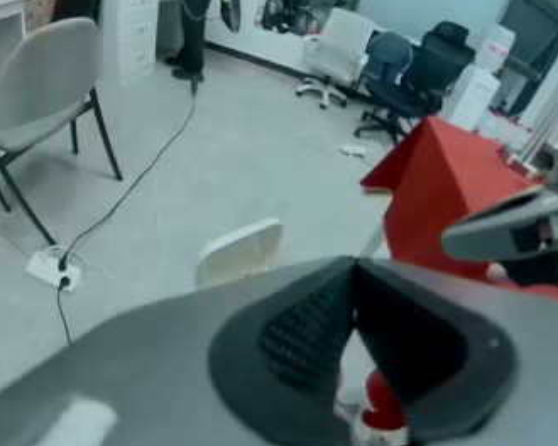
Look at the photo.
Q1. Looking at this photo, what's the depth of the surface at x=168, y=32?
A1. 6.7 feet

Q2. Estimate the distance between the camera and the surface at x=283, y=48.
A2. 7.2 feet

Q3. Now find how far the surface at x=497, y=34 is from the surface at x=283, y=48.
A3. 7.1 feet

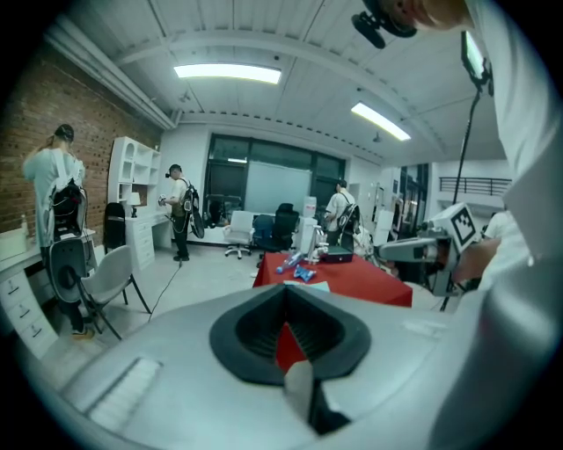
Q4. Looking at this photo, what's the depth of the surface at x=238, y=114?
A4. 7.5 feet

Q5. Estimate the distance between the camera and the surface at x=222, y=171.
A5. 9.3 feet

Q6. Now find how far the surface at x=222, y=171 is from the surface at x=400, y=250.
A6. 10.9 feet

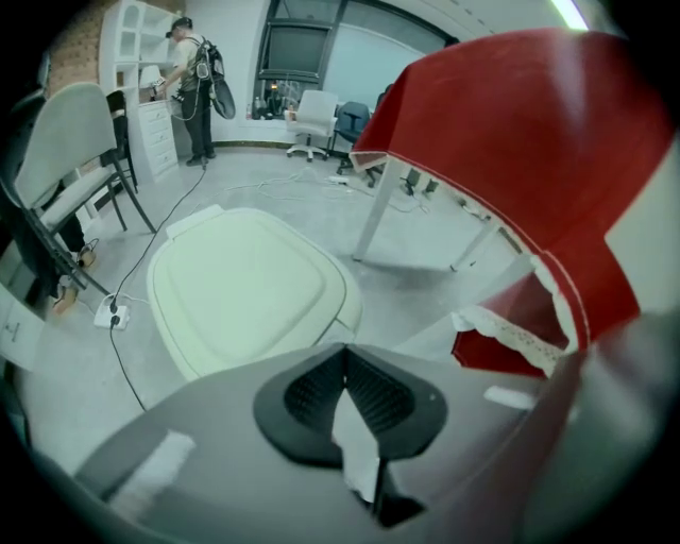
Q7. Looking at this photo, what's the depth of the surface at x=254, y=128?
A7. 5.3 feet

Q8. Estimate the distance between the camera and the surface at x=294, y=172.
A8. 4.4 feet

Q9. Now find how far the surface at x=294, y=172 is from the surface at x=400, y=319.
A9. 4.8 feet

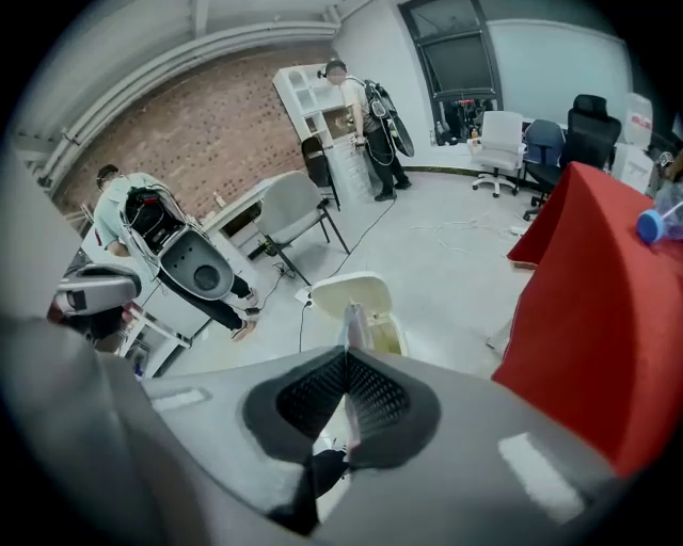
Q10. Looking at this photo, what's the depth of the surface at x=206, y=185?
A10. 4.4 feet

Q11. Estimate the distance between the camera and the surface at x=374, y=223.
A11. 5.1 feet

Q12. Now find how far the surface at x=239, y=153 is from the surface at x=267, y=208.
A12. 4.7 feet

